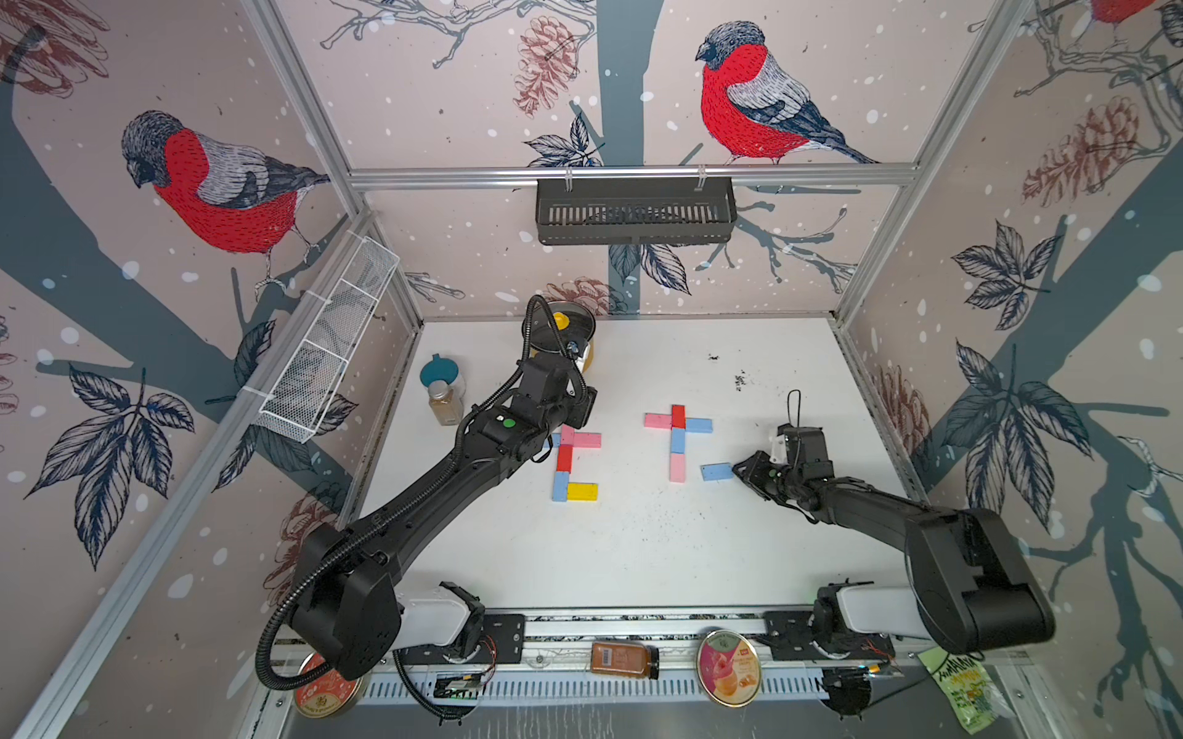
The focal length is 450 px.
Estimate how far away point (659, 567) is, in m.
0.829
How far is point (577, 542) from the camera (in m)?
0.855
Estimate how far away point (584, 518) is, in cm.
88.8
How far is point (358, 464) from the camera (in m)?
1.013
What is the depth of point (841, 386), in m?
1.085
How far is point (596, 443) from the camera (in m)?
0.971
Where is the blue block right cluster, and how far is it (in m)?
(705, 426), 1.000 m
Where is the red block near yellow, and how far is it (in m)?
(678, 418), 1.019 m
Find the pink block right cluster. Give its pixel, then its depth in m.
(651, 420), 1.015 m
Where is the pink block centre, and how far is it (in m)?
(581, 438), 0.980 m
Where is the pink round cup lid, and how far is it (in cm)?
(729, 665), 69.2 cm
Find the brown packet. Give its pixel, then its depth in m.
(623, 659), 0.692 m
